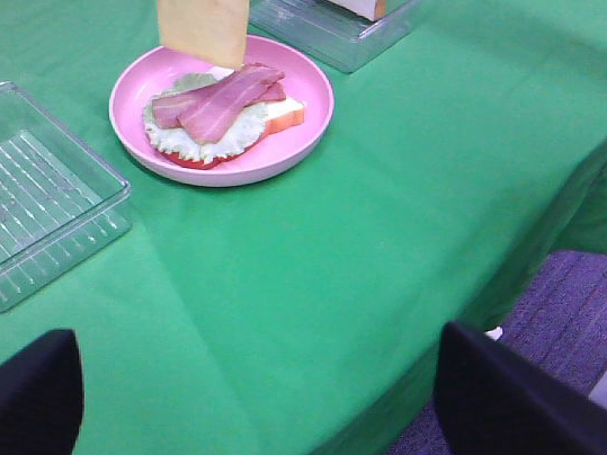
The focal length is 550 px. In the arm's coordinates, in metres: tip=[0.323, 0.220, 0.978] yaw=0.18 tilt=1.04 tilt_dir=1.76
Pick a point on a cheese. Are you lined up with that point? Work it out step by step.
Cheese: pixel (203, 7)
Going straight down, the gripper lands: below the picture
Offset right in the picture ~ -0.039 m
Offset up in the picture ~ 0.348 m
Picture right, in the arm's axes = (cos(yaw), sin(yaw)) = (cos(0.18), sin(0.18)) = (0.984, 0.179)
Picture up, in the arm's axes = (-sin(yaw), cos(yaw)) = (-0.179, 0.984)
Move = offset right * picture right + offset up * picture up = -0.039 * (0.984, 0.179) + 0.348 * (-0.179, 0.984) = (-0.101, 0.335) m
Goal = tip + move = (0.323, 0.220) + (-0.101, 0.335) = (0.222, 0.555) m
Length of the move = sqrt((-0.101)**2 + 0.335**2) = 0.350 m
Lined up (within 0.02 m)? 0.350 >= 0.02, so no
